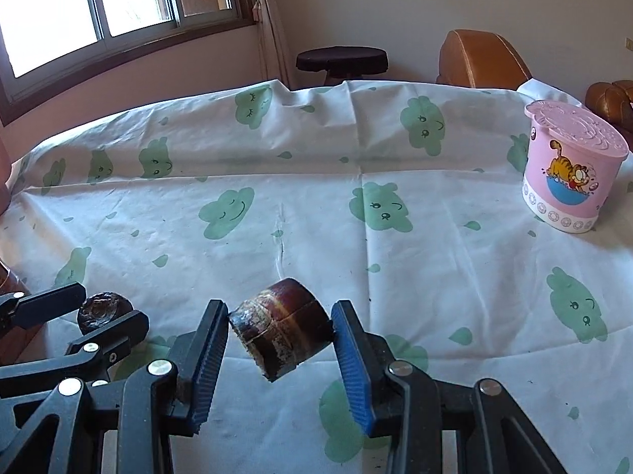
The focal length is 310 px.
Is the width of the dark cylindrical chunk seen at (281, 332) too great for fingers that open to 7 centimetres? (yes/no)
Answer:
No.
Which way in the image, up or down, should the robot move the dark stool seen at (342, 59) to put it at the dark cylindrical chunk seen at (281, 332)?
Answer:
down
If the dark cylindrical chunk seen at (281, 332) stays put, does the dark stool seen at (342, 59) need a nudge closer to the camera or farther from the camera to meet it?
Answer:
closer
